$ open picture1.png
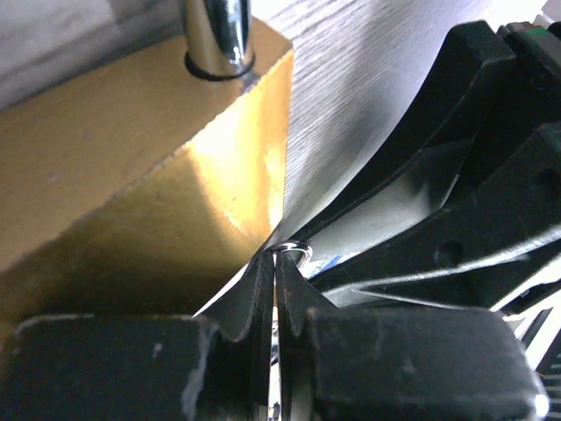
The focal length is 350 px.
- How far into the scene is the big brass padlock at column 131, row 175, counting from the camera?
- Approx. 39 millimetres
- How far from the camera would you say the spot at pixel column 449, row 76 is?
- Approx. 107 millimetres
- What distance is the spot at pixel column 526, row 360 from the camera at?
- Approx. 32 millimetres
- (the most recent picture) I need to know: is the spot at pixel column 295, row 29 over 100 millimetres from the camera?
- No
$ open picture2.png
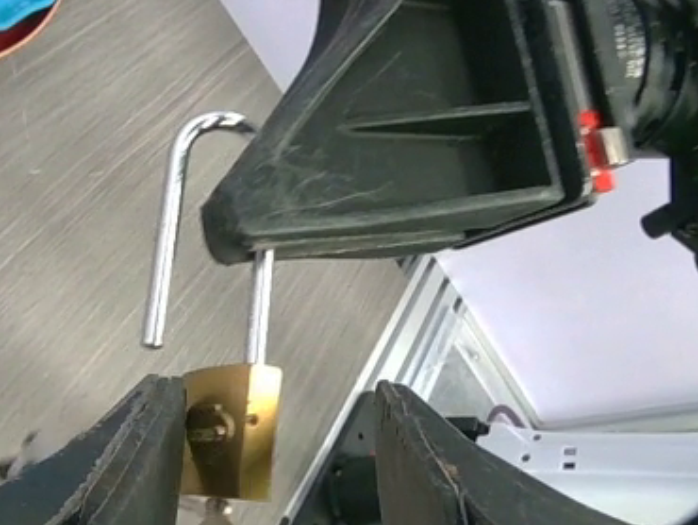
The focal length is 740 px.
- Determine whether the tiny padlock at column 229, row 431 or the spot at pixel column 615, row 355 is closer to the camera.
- The tiny padlock at column 229, row 431
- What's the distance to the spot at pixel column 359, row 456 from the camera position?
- Approx. 628 millimetres
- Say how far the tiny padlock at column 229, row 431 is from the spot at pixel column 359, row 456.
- Approx. 507 millimetres
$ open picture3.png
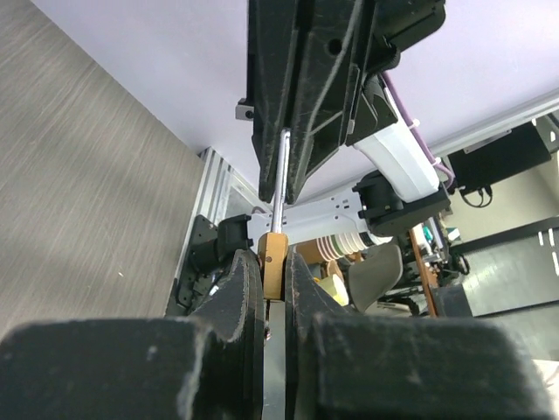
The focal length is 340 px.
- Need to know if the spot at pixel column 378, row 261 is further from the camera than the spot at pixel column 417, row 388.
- Yes
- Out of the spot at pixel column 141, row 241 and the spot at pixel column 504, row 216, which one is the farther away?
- The spot at pixel column 504, row 216
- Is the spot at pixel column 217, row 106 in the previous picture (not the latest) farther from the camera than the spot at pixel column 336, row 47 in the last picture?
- Yes
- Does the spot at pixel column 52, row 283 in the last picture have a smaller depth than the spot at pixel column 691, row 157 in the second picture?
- No
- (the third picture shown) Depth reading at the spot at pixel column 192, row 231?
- Approx. 691 millimetres
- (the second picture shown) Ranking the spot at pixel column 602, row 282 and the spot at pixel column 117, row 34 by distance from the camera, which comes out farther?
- The spot at pixel column 602, row 282
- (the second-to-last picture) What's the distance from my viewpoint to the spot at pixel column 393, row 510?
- Approx. 121 millimetres
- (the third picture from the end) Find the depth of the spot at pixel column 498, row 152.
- Approx. 109 millimetres
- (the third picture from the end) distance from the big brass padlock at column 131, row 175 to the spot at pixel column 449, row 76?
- Approx. 105 millimetres
